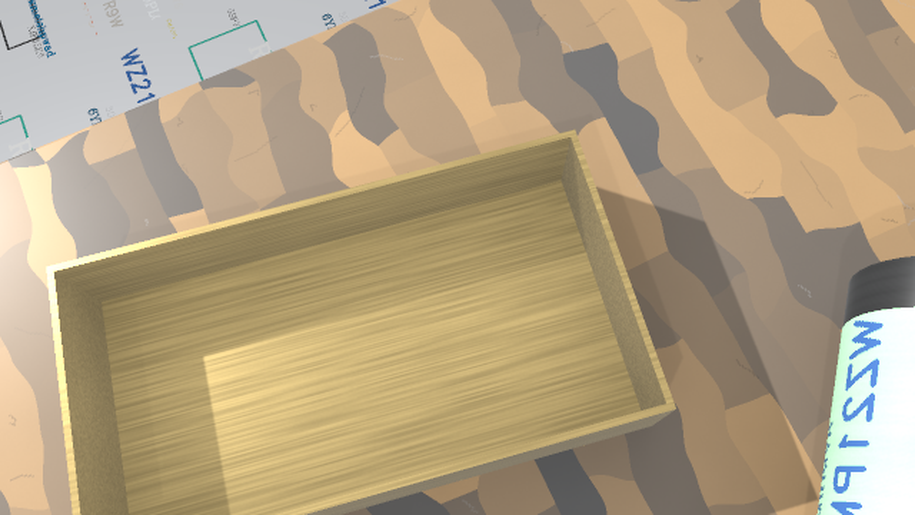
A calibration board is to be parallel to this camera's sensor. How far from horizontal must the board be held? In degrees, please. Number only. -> 19
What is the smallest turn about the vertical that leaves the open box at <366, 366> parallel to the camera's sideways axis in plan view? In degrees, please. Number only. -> 15
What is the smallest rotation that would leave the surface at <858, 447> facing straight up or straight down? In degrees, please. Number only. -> 70
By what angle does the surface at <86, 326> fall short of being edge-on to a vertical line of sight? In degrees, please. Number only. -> 0
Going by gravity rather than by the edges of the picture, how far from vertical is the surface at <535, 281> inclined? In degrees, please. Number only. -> 90
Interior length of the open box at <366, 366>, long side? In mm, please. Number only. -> 161
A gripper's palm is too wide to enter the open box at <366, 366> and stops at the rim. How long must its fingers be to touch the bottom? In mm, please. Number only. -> 32
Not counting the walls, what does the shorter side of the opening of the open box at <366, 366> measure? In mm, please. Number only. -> 86
